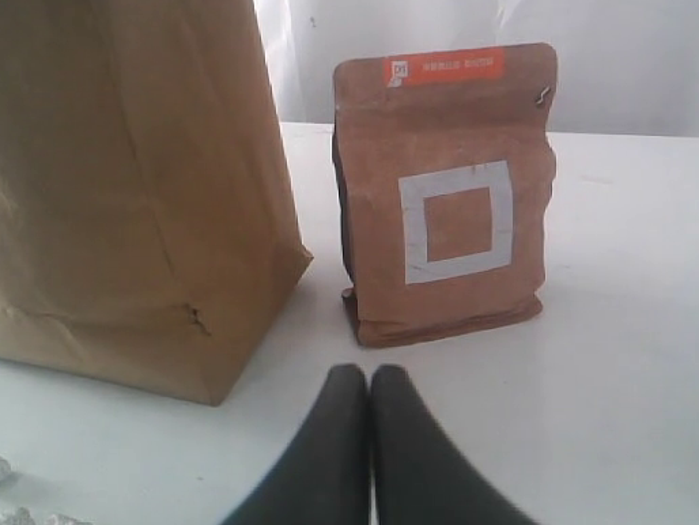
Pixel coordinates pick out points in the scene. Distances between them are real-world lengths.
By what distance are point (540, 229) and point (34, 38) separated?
29.5 centimetres

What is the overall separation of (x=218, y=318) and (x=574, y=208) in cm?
34.8

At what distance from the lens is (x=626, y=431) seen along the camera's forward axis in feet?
1.188

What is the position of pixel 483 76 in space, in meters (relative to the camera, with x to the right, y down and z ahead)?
(0.075, -0.103, 0.370)

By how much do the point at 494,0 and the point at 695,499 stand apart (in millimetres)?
609

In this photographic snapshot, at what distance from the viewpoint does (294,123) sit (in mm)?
882

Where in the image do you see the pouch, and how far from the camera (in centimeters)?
[448, 211], 39.2 centimeters

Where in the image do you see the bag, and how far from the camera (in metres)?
[101,144], 0.298 metres

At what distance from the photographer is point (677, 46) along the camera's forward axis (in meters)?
0.757

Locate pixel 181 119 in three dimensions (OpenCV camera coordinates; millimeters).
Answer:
(-81, -70, 324)

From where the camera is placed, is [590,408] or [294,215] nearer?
[590,408]

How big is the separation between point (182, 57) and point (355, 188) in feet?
0.379

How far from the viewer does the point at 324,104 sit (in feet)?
2.848

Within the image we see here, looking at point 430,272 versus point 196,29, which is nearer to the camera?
point 196,29

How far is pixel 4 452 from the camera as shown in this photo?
14.61 inches

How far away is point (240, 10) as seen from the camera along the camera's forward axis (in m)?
0.372

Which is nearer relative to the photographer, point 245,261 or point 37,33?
point 37,33

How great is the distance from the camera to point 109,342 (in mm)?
379

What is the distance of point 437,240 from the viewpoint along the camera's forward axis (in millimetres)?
398
